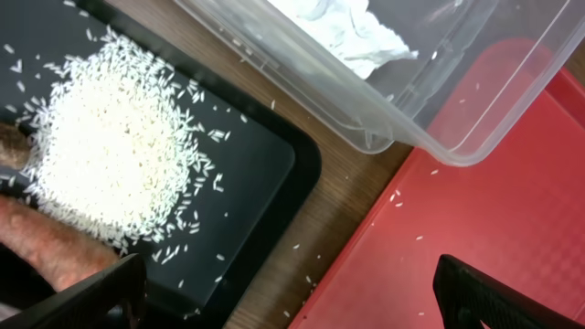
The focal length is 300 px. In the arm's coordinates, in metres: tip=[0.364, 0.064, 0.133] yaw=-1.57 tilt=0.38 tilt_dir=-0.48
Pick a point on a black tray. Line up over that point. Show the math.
Black tray: at (271, 185)
Going straight down, the gripper lands at: (258, 186)
Error right in the image ≈ 0.010 m
Error up in the image ≈ 0.000 m
Image right, in the arm's axes = (cos(yaw), sin(yaw)) = (cos(-1.57), sin(-1.57)) = (0.001, -1.000)
Image up, in the arm's axes = (-sin(yaw), cos(yaw)) = (1.000, 0.001)
Move = error right · image right + error up · image up = 0.010 · (0.001, -1.000) + 0.000 · (1.000, 0.001) = (0.000, -0.010) m
Target = tip + move = (0.364, 0.064) + (0.000, -0.010) = (0.364, 0.054) m
Distance to move = √(0.000² + (-0.010)²) = 0.010 m
Lined up already (within 0.02 m)? 0.010 < 0.02, so yes
